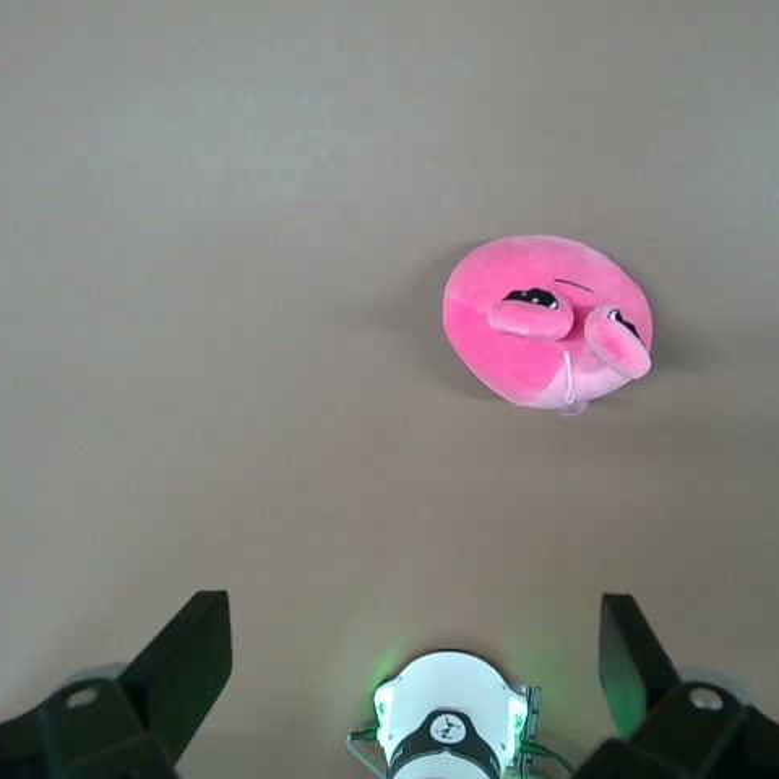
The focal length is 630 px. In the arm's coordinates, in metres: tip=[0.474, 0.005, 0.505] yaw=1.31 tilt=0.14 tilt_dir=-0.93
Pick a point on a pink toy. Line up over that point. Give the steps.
Pink toy: at (546, 320)
Where the gripper would land: (482, 377)
Gap right in the image ~ 0.051 m
Gap up in the image ~ 0.058 m
Image right, in the arm's axes = (cos(yaw), sin(yaw)) = (cos(1.31), sin(1.31)) = (0.258, 0.966)
Image up, in the arm's axes = (-sin(yaw), cos(yaw)) = (-0.966, 0.258)
Move = gap right * image right + gap up * image up = 0.051 * (0.258, 0.966) + 0.058 * (-0.966, 0.258) = (-0.043, 0.064) m
Goal = tip + move = (0.474, 0.005) + (-0.043, 0.064) = (0.431, 0.069) m
Distance to move = sqrt((-0.043)**2 + 0.064**2) = 0.077 m
Lined up already (within 0.02 m)? 0.077 >= 0.02, so no
